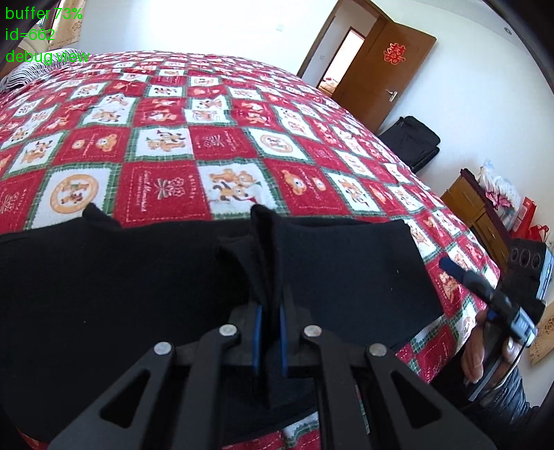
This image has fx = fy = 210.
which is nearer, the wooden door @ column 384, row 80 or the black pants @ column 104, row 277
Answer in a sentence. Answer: That's the black pants.
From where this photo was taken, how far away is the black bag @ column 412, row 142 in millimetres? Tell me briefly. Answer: Close to 1662 mm.
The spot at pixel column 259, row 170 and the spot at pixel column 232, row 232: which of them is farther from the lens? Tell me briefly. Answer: Farther: the spot at pixel column 259, row 170
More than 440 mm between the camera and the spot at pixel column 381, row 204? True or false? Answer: false
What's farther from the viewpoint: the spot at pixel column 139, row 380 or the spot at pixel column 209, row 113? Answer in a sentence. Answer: The spot at pixel column 209, row 113 is the farther one.
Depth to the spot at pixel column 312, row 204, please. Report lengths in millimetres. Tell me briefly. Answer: 239 mm.
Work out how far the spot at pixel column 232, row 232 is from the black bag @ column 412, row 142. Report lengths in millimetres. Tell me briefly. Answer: Approximately 2333 mm.
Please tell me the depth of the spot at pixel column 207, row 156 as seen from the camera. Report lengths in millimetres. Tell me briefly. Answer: Around 234 mm.
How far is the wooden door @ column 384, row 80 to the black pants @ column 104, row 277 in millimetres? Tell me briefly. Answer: About 2898 mm apart.
